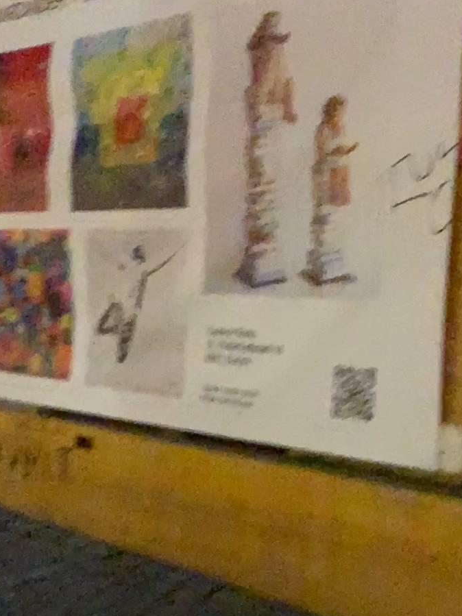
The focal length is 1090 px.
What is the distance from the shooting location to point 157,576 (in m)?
3.70

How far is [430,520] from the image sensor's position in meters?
3.03

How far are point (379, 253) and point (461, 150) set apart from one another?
1.27 feet

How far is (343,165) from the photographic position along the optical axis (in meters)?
3.34

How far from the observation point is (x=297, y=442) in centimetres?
349

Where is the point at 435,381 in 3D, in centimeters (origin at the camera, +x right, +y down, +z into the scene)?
(59, 21, 311)

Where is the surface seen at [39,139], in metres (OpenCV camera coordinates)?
(-0.76, -0.67, 4.48)

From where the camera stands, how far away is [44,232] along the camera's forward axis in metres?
4.46

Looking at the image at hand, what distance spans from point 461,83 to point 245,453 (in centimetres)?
138

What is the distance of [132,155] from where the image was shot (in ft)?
13.3

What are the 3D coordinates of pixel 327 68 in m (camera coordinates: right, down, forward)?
(0.29, -0.72, 3.39)

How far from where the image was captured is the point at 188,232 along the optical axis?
12.6 ft

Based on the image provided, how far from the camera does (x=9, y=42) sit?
465 cm

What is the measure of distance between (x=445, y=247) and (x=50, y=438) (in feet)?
6.47

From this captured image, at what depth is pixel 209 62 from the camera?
12.3 feet
